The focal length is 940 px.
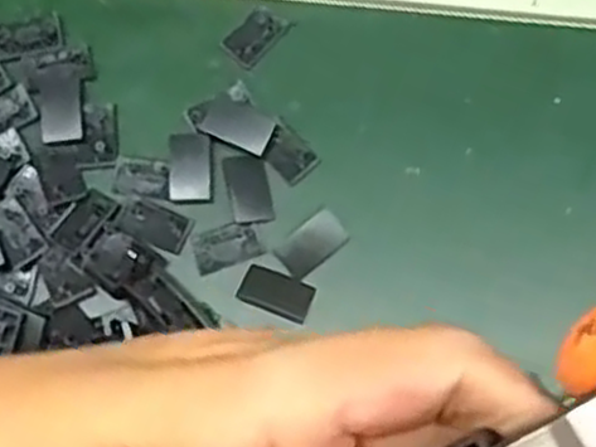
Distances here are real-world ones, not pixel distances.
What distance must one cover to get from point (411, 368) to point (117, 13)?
0.249m

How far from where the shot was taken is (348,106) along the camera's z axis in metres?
0.362

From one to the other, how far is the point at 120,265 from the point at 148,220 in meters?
0.019

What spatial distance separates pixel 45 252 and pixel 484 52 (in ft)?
0.593

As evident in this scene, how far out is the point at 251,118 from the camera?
13.97 inches

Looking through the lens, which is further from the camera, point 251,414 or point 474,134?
point 474,134

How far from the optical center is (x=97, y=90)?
36.4 centimetres

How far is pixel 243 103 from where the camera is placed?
1.173ft

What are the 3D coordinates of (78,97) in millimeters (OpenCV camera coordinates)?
(-84, -48, 362)

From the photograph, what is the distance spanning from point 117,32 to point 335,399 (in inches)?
9.53

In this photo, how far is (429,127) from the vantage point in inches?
14.10

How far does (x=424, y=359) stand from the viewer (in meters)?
0.171

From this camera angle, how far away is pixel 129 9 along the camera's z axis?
1.234 feet

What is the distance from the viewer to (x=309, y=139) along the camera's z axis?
35.6 cm

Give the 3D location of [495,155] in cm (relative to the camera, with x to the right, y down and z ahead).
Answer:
(7.5, -2.6, 35.5)

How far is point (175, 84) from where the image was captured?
0.365m

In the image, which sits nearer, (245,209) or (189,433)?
(189,433)

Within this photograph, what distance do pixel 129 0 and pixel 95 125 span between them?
0.055 metres

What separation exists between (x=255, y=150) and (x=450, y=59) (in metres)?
0.083

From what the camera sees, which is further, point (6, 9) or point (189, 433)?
point (6, 9)

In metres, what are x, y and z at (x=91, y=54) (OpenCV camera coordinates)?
(-0.080, -0.066, 0.369)
